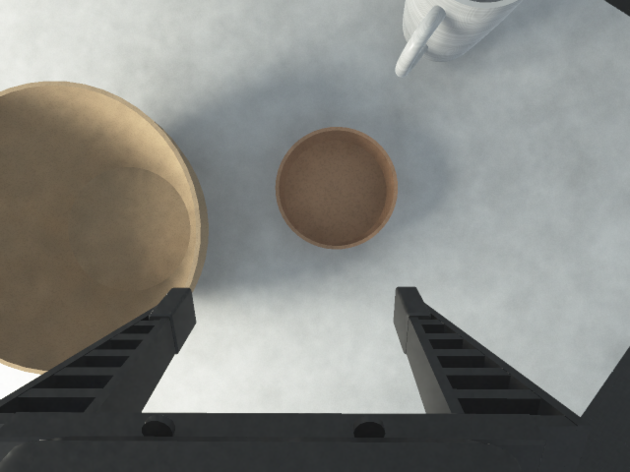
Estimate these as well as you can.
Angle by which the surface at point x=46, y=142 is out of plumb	25 deg
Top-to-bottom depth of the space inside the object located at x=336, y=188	2.4 cm
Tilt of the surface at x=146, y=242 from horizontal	0 deg
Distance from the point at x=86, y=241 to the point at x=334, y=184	21.0 cm
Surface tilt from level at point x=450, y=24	86 deg
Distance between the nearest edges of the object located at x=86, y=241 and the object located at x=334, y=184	5.1 cm
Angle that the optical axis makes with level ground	88 deg
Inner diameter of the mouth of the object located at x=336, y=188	8.6 cm
